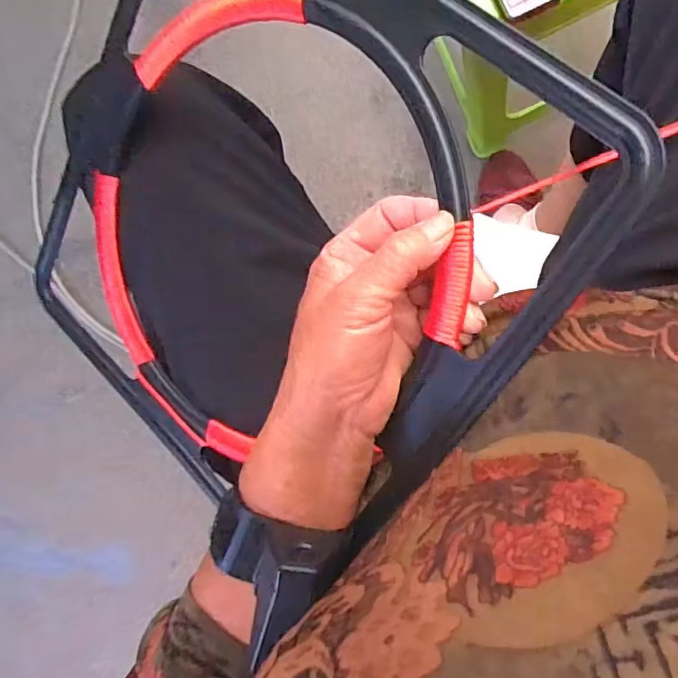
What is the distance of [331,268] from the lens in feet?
0.89

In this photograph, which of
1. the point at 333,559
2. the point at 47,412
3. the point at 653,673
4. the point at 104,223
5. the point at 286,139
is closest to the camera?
the point at 653,673

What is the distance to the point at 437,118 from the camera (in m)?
0.25

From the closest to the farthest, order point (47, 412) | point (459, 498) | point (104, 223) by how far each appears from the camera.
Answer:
1. point (459, 498)
2. point (104, 223)
3. point (47, 412)

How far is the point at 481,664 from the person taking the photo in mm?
153

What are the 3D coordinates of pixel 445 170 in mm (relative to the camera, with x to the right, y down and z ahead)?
(52, -80, 250)

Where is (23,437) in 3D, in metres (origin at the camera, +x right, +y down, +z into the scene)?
(-0.648, 0.208, 1.254)

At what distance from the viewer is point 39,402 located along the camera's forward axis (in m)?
1.25

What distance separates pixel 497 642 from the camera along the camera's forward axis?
0.15m

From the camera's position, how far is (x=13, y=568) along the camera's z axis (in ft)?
4.46

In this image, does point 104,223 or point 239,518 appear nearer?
point 239,518

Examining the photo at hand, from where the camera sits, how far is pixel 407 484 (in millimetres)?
281

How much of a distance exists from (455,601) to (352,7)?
26.9 centimetres

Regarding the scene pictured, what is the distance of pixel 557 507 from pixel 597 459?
28 millimetres

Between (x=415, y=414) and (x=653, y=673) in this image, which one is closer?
(x=653, y=673)

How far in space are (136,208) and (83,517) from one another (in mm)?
1171

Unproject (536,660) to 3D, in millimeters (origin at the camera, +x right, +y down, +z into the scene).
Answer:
(57, 92, 145)

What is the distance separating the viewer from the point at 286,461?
0.864ft

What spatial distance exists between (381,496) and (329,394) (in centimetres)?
8.2

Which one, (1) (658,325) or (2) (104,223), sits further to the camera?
(2) (104,223)

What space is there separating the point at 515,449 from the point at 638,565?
7.9cm

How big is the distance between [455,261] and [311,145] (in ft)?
2.21

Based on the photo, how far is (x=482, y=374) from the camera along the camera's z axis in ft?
0.82
